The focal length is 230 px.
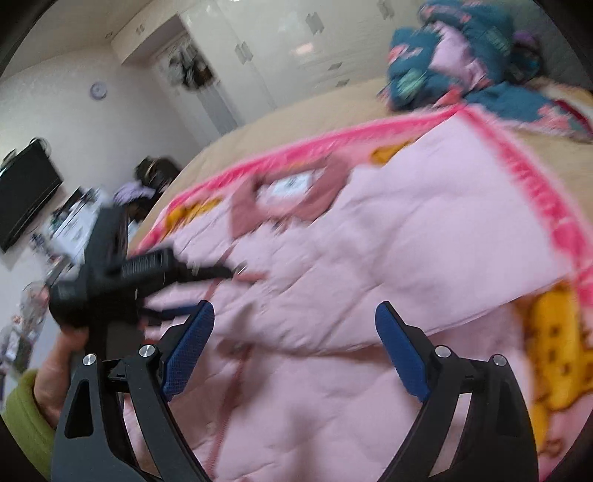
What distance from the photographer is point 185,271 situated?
159 millimetres

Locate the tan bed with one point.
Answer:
[267,130]

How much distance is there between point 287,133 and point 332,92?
708 mm

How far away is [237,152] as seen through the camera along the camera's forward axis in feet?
3.17

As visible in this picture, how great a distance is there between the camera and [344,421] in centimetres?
13.7

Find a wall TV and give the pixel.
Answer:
[26, 193]

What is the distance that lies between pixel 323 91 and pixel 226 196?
2.15 meters

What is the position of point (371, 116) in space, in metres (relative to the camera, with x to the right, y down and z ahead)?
(0.266, -0.439, 0.664)

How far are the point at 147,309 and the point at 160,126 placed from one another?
310.3cm

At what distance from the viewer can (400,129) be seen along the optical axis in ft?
1.59

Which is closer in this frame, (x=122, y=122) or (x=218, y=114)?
(x=122, y=122)

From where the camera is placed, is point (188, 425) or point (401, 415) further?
point (188, 425)

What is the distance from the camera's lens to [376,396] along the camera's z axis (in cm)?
14.2

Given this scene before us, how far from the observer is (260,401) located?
17.6 centimetres

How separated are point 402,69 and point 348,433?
87.5cm

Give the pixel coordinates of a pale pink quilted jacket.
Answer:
(426, 237)

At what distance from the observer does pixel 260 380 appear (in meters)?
0.19

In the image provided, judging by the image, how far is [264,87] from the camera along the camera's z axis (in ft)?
6.61

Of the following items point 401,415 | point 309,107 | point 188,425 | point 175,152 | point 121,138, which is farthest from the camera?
point 175,152

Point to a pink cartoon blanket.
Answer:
(549, 208)

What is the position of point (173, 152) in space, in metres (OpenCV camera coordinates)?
(-1.600, -1.207, 2.534)
